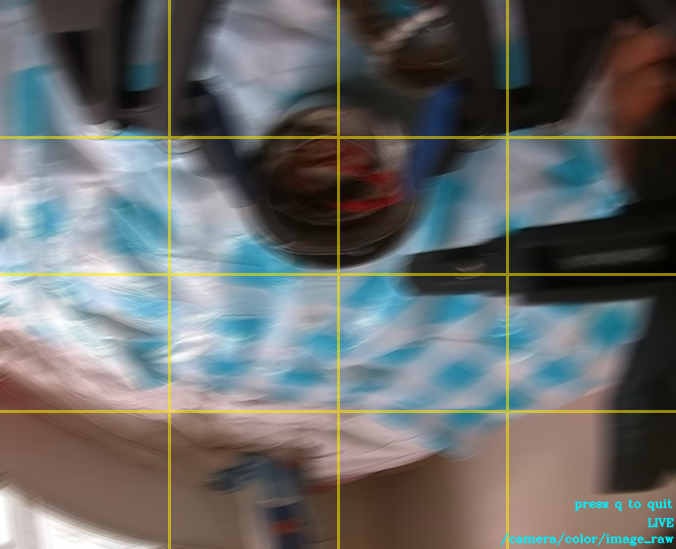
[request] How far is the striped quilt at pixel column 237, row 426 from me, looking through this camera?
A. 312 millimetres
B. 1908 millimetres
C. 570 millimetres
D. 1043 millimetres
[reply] C. 570 millimetres
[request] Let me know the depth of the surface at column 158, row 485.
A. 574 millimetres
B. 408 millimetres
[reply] A. 574 millimetres
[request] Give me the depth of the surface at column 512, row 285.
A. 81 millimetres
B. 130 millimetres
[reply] A. 81 millimetres
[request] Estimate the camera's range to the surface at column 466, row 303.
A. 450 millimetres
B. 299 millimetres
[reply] B. 299 millimetres
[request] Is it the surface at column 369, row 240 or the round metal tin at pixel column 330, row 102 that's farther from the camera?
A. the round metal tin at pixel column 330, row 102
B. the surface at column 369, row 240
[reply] B. the surface at column 369, row 240
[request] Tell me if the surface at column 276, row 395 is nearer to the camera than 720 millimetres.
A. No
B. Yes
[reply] B. Yes
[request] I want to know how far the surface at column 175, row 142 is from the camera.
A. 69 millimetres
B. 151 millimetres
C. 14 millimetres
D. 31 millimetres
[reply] A. 69 millimetres
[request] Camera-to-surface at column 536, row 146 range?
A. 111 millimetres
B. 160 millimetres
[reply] B. 160 millimetres
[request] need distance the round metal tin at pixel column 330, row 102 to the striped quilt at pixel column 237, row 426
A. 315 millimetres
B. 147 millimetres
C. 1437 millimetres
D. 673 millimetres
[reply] D. 673 millimetres
